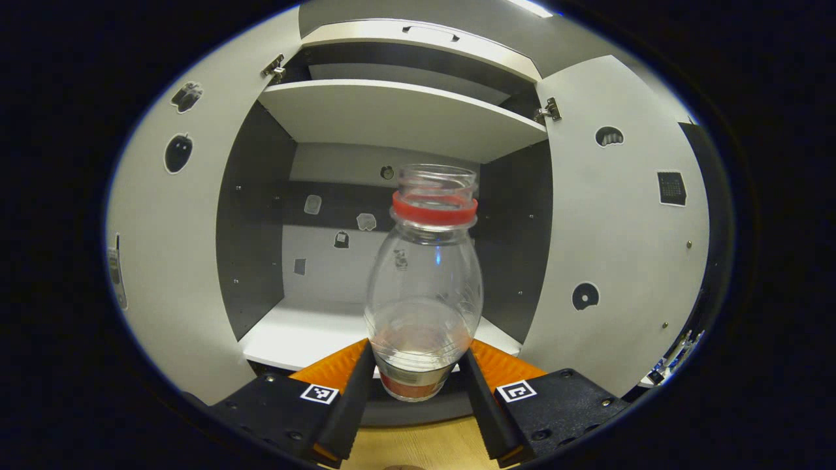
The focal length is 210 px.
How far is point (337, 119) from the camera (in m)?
0.32
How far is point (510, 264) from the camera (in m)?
0.40
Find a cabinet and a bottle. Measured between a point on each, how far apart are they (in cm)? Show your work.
Cabinet: pixel (398, 117), depth: about 31.9 cm
Bottle: pixel (424, 294), depth: about 8.6 cm
Gap in the image plane: about 27.6 cm
Depth gap = 31.9 - 8.6 = 23.3 cm
Total distance = sqrt(gap in the image plane^2 + depth gap^2) = sqrt(27.6^2 + 23.3^2) = 36.1 cm
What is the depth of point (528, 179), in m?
0.35
